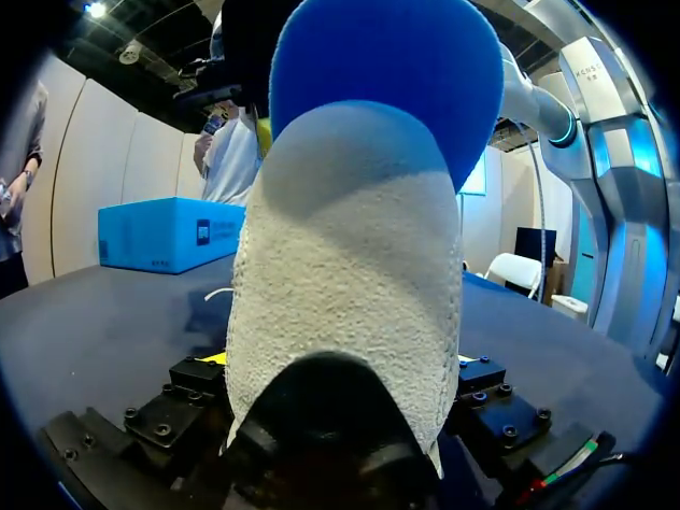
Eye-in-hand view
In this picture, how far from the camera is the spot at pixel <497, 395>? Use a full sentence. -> The range from the camera to the spot at pixel <497, 395> is 0.051 meters.
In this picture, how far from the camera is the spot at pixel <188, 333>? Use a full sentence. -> The range from the camera to the spot at pixel <188, 333> is 0.163 meters.
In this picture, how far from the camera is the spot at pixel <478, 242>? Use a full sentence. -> The range from the camera to the spot at pixel <478, 242> is 2.074 meters.
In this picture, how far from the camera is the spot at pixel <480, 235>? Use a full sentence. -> The range from the camera to the spot at pixel <480, 235> is 2.063 meters.
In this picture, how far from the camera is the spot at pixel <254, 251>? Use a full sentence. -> The range from the camera to the spot at pixel <254, 251> is 0.052 meters.
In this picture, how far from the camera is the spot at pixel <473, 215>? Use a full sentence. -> The range from the camera to the spot at pixel <473, 215> is 2.030 meters.
